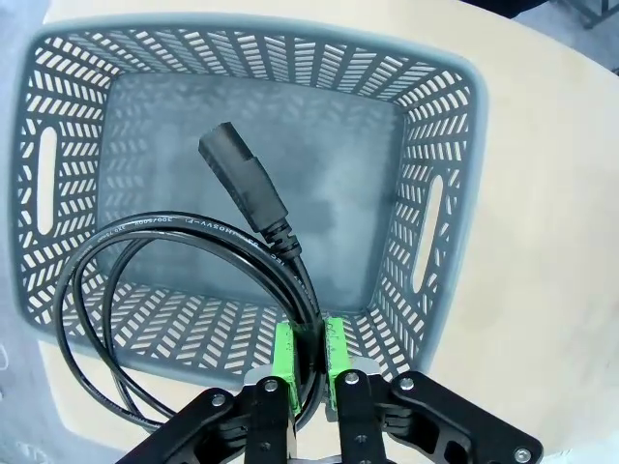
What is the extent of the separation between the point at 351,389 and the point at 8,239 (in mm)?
248

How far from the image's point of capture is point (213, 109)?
28.7cm

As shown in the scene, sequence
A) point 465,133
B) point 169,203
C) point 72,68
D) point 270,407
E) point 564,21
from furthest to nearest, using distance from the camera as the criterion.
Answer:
point 564,21, point 169,203, point 72,68, point 465,133, point 270,407

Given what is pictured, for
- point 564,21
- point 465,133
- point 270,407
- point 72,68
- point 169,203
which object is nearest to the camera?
point 270,407

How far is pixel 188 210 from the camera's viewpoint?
0.307m

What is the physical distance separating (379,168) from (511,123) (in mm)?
150

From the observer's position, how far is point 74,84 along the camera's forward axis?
222mm

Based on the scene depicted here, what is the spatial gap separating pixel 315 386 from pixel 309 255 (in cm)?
18.2

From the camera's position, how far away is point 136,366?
0.206 metres

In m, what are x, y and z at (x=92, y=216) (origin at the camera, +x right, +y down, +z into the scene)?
(-0.209, -0.020, 0.294)

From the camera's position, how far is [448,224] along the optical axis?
20.3cm

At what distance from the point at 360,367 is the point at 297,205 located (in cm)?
21.2

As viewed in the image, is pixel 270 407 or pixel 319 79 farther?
pixel 319 79

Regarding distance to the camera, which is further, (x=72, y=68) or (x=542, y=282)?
(x=542, y=282)

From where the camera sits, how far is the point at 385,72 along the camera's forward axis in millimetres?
209

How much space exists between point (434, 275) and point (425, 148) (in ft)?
0.322

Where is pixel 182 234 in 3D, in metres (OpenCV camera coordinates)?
(-0.047, -0.001, 0.126)

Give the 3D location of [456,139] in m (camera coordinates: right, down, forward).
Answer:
(0.092, -0.061, 0.201)

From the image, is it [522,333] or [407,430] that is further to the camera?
[522,333]

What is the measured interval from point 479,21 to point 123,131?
363 mm

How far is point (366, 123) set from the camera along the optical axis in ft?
0.959

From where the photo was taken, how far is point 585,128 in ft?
0.977

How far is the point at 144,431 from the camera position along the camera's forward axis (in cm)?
37.9
